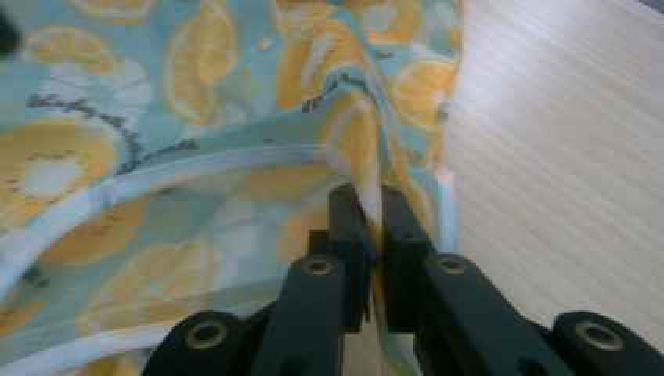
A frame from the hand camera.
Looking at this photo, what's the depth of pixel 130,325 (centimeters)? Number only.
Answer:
10.9
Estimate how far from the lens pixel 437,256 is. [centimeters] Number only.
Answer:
7.2
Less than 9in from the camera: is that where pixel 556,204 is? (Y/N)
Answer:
Y
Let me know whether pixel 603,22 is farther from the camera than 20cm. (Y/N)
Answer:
Y
